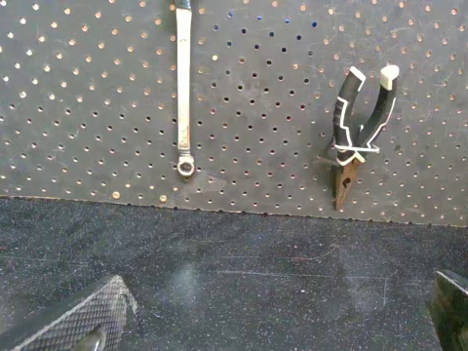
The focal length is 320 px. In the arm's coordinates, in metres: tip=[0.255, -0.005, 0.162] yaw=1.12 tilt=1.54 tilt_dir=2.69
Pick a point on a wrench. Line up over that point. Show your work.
Wrench: pixel (183, 88)
Where the gripper would land: below the picture
Gap right in the picture ≈ -0.100 m
Gap up in the picture ≈ 0.234 m
Picture right, in the arm's axes = (cos(yaw), sin(yaw)) = (cos(1.12), sin(1.12)) = (0.436, 0.900)
Picture up, in the arm's axes = (-sin(yaw), cos(yaw)) = (-0.900, 0.436)
Move = gap right × picture right + gap up × picture up = -0.100 × (0.436, 0.900) + 0.234 × (-0.900, 0.436) = (-0.254, 0.012) m
New position = tip + move = (0.255, -0.005) + (-0.254, 0.012) = (0.001, 0.007) m
Length of the move = √((-0.254)² + 0.012²) = 0.254 m
Lined up already (within 0.02 m)? 0.254 ≥ 0.02, so no
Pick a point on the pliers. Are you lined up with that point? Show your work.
Pliers: pixel (355, 136)
Where the gripper would land: below the picture
Gap right in the picture ≈ 0.078 m
Gap up in the picture ≈ 0.251 m
Picture right, in the arm's axes = (cos(yaw), sin(yaw)) = (cos(1.12), sin(1.12)) = (0.436, 0.900)
Picture up, in the arm's axes = (-sin(yaw), cos(yaw)) = (-0.900, 0.436)
Move = gap right × picture right + gap up × picture up = 0.078 × (0.436, 0.900) + 0.251 × (-0.900, 0.436) = (-0.192, 0.180) m
New position = tip + move = (0.255, -0.005) + (-0.192, 0.180) = (0.063, 0.175) m
Length of the move = √((-0.192)² + 0.180²) = 0.263 m
Lined up (within 0.02 m)? 0.263 ≥ 0.02, so no
